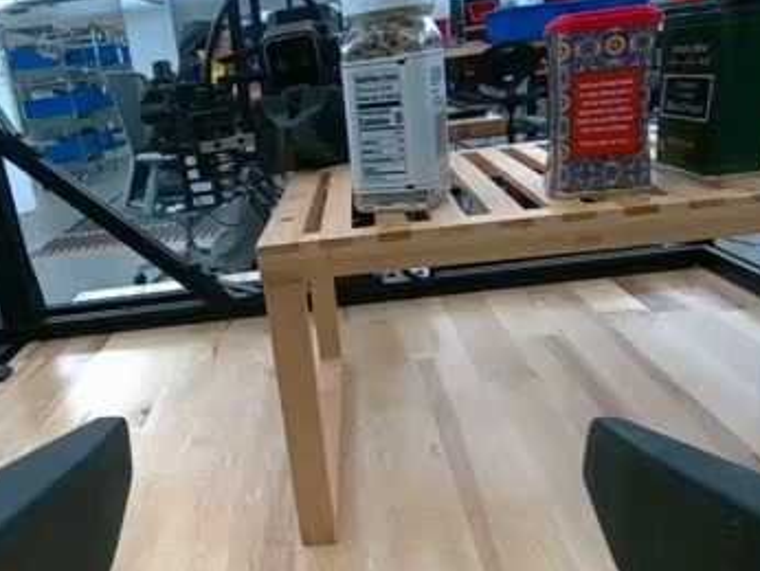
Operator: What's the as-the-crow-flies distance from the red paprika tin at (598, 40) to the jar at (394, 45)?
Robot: 0.091 m.
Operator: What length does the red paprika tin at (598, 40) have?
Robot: 0.079 m.
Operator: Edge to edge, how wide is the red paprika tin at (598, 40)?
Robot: 0.043 m.
